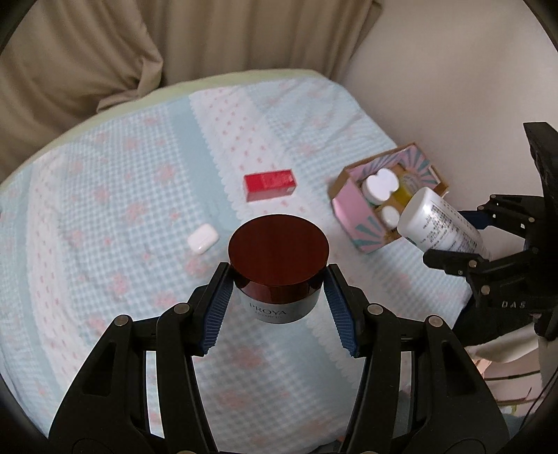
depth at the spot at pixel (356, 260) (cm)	43.6
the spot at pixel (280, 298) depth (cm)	9.8
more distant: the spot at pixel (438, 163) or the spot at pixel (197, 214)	spot at pixel (438, 163)
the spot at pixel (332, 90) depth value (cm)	67.1
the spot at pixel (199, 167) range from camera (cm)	45.9
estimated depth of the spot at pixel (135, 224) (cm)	36.7
